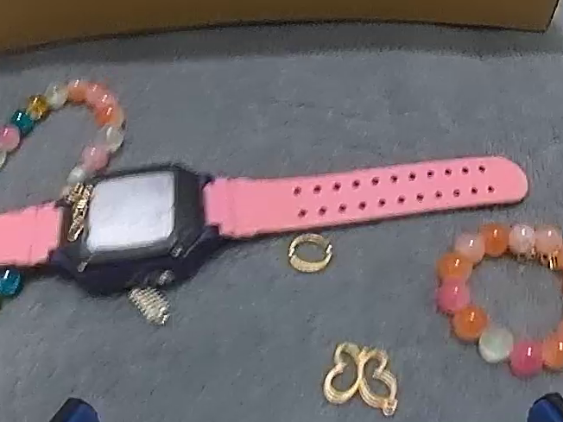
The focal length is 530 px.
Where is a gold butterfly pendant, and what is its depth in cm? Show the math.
Location: (362, 391)
Opposite edges: (326, 370), (397, 385)
Size in pixels = sqrt((397 - 326)^2 + (385 - 370)^2) = 73 px
Real size: about 2.0 cm
Depth = focal length * real size / size in pixels = 530 * 2.0 / 73 = 14.5 cm
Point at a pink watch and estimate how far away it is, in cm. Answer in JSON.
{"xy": [131, 227], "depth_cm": 15.4}
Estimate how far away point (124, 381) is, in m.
0.140
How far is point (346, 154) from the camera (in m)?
0.185
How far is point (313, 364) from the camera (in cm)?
14.4
